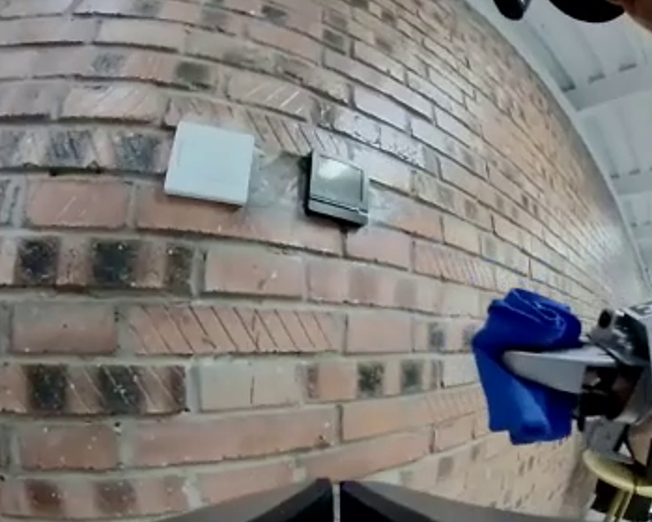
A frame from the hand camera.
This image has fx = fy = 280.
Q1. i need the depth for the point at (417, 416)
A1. 15.1 inches or so.

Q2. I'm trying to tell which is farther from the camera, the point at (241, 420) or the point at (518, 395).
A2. Probably the point at (241, 420).

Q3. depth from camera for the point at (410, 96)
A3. 20.7 inches or so.

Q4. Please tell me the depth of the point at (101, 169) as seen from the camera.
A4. About 10.2 inches from the camera.

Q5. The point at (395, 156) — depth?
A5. Maybe 18.3 inches.

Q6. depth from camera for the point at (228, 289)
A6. Approximately 11.6 inches.

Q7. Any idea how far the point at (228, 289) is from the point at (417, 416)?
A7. Roughly 13.4 inches.

